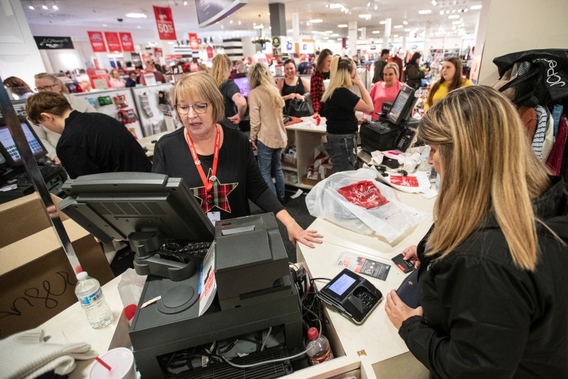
The camera sees the water bottle at 93,300 at a depth of ninety-nine centimetres.
The camera sees the white plastic bag at 362,204 at a depth of one hundred forty-eight centimetres.
In camera coordinates, the surface at 398,228 has a depth of one hundred thirty-seven centimetres.
